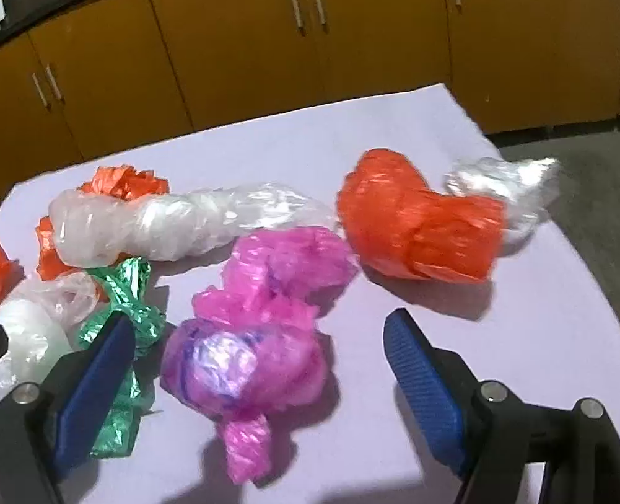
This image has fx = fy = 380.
Now determine: the pink bag seen at (x=256, y=335) or the point at (x=38, y=198), which is farther from the camera?
the point at (x=38, y=198)
Does the camera see the point at (x=215, y=332) at a greater distance than the point at (x=315, y=183)?
no
Could you tell me how far apart the point at (x=315, y=183) and the pink bag seen at (x=256, y=335) really are? (in mm)
191 millimetres
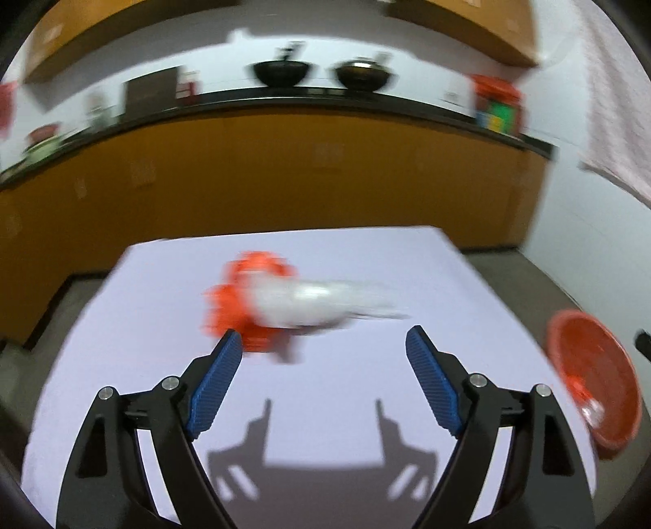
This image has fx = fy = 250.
Now determine: the point at (x=391, y=421) or the white table seen at (x=142, y=346), which is farther from the camera?
the white table seen at (x=142, y=346)
Does the camera see the point at (x=396, y=62) at a greater distance than the crumpled orange bag seen at (x=241, y=303)?
yes
Could you tell me how far apart the white table seen at (x=142, y=346) and the crumpled orange bag seen at (x=241, y=303) really are? (in mm)
138 millimetres
